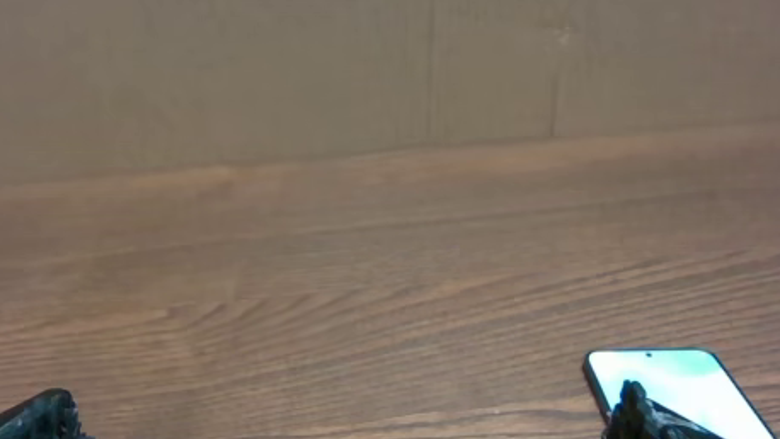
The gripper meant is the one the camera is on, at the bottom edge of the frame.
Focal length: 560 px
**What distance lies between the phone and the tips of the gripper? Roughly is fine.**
0.29 m

